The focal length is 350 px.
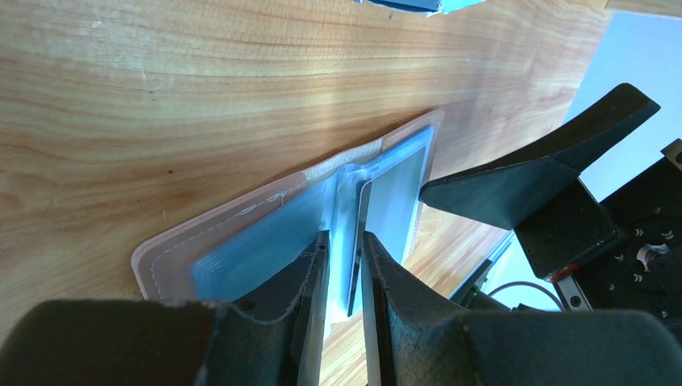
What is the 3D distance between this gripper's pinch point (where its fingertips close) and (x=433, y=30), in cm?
10.0

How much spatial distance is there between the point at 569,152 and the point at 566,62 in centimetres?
29.2

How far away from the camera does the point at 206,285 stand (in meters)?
0.108

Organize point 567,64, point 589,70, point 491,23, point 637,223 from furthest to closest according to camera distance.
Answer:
1. point 589,70
2. point 567,64
3. point 491,23
4. point 637,223

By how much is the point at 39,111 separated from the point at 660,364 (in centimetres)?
9.5

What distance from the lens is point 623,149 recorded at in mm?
576

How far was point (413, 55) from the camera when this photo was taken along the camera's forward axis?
0.150 metres

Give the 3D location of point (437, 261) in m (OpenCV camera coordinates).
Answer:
(0.087, 0.063, 0.335)

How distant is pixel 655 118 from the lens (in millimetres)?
540

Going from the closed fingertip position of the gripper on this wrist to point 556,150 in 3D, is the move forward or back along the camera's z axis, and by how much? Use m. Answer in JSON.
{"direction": "forward", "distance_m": 0.030}

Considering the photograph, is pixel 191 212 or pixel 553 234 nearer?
pixel 191 212

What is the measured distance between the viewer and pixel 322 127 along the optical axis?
4.89 inches

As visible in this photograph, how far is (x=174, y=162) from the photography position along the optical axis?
0.287 feet

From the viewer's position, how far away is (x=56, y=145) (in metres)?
0.067

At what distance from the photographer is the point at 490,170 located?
0.186 m

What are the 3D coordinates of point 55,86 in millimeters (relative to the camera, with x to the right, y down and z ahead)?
(-54, -20, 63)

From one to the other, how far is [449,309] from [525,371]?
0.043 metres

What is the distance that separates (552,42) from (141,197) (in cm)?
36.2

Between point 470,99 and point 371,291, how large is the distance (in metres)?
0.174

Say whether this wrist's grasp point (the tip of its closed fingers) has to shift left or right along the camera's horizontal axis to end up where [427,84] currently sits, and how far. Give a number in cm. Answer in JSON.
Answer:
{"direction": "right", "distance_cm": 4.1}

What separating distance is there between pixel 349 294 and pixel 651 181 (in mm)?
165

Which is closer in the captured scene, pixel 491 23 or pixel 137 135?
pixel 137 135

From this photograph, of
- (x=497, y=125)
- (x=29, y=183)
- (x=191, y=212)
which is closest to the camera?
(x=29, y=183)

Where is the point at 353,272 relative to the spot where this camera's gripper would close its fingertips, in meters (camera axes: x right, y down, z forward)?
(0.004, 0.020, 0.022)

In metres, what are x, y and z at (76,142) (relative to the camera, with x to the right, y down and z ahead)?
(-0.055, -0.011, 0.069)

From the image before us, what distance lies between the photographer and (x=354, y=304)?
191 mm

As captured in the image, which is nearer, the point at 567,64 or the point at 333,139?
the point at 333,139
